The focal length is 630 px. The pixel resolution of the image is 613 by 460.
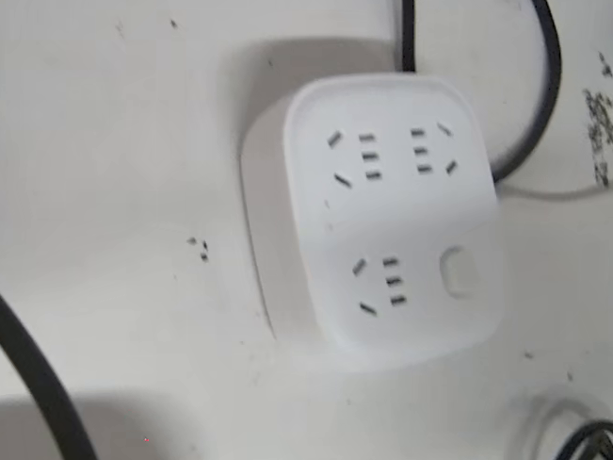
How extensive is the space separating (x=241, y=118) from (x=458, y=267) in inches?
3.72

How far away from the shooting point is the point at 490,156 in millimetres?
326

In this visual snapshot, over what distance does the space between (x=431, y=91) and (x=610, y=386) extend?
0.18 metres

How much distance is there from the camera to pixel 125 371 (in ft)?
0.65

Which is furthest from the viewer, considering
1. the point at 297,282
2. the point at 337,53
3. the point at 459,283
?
the point at 337,53

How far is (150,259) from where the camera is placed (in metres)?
0.21

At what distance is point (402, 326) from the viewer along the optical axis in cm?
23.3

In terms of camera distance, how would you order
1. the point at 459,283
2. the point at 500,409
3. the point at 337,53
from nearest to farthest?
the point at 459,283 → the point at 337,53 → the point at 500,409

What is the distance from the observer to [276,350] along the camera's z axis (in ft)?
0.77

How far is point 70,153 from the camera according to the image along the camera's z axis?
199 millimetres

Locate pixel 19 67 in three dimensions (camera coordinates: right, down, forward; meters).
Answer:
(-0.092, -0.049, 0.194)

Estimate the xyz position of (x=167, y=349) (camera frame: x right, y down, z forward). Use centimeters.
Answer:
(-4.7, 3.8, 20.8)

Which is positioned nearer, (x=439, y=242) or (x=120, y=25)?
(x=120, y=25)

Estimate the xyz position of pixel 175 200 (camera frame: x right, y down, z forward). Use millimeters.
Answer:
(-47, -10, 220)

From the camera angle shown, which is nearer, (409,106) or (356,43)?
(409,106)

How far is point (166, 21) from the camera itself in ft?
0.76

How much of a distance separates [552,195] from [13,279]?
265 millimetres

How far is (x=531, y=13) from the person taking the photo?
1.191 feet

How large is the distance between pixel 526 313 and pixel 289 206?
0.510 ft

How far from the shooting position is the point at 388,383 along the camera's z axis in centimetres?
26.5

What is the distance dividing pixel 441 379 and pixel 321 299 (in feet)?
0.30

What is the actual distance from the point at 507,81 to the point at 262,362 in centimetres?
18.9

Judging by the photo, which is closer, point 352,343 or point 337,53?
point 352,343
